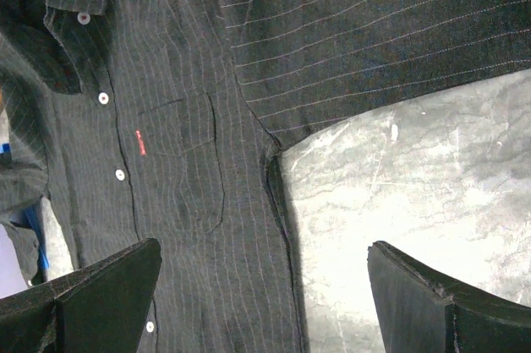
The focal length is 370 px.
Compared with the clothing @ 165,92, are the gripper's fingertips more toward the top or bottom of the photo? Bottom
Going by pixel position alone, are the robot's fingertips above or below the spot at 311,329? Above
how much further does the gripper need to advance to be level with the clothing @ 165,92 About 19.2 centimetres
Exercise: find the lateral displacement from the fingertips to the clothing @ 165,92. Left by 9.2 centimetres
